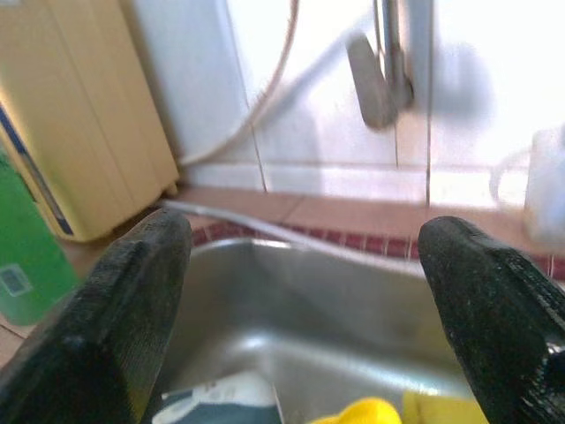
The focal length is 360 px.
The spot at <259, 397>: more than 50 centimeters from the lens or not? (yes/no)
No.

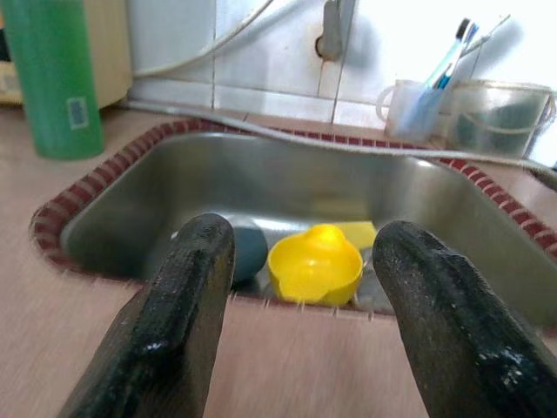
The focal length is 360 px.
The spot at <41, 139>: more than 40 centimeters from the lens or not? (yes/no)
No.

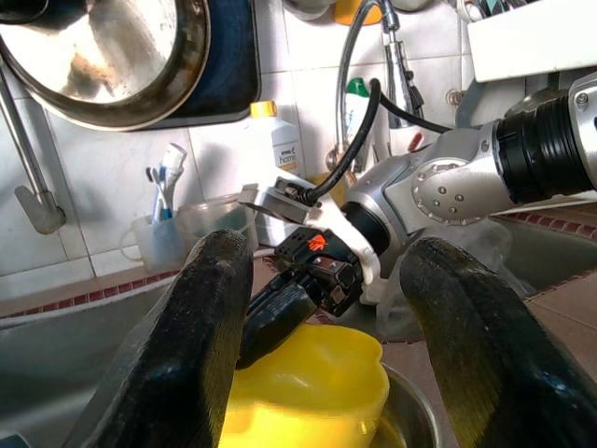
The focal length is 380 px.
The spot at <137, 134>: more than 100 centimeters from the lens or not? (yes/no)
No.

